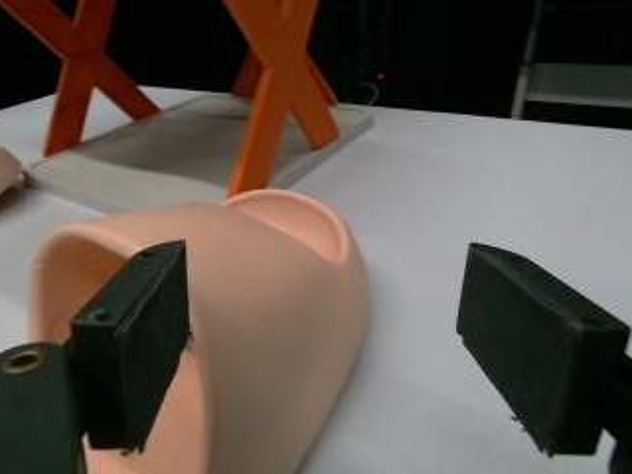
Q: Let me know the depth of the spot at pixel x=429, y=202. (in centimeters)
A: roughly 29.9 cm
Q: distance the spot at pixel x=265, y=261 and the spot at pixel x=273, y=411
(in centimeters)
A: roughly 4.9 cm
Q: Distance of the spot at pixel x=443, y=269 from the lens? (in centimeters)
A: roughly 23.8 cm
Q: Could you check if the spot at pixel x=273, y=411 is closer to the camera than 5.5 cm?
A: no
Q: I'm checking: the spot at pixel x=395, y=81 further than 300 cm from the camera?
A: no
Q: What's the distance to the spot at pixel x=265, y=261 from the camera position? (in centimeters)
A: roughly 14.7 cm
